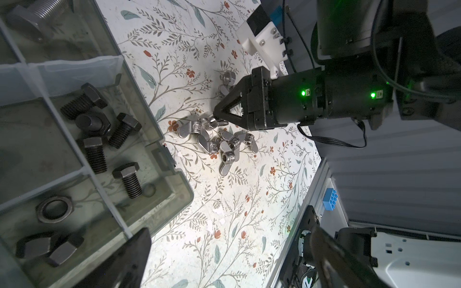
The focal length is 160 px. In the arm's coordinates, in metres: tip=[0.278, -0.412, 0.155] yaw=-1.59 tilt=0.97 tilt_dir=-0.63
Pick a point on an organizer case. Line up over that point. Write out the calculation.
Organizer case: at (174, 184)
Spot straight below the gripper: (169, 220)
Gap right in the image ~ 0.013 m
Gap up in the image ~ 0.034 m
Image right, in the arm's axes = (cos(yaw), sin(yaw)) = (cos(-1.59), sin(-1.59)) = (-0.019, -1.000)
Image up, in the arm's axes = (-sin(yaw), cos(yaw)) = (1.000, -0.019)
Move = gap right * image right + gap up * image up = 0.013 * (-0.019, -1.000) + 0.034 * (1.000, -0.019) = (0.034, -0.014) m
Goal = tip + move = (0.278, -0.412) + (0.034, -0.014) = (0.312, -0.426) m
Length of the move = sqrt(0.034**2 + (-0.014)**2) = 0.037 m
Already lined up (within 0.02 m)? 0.037 >= 0.02, so no
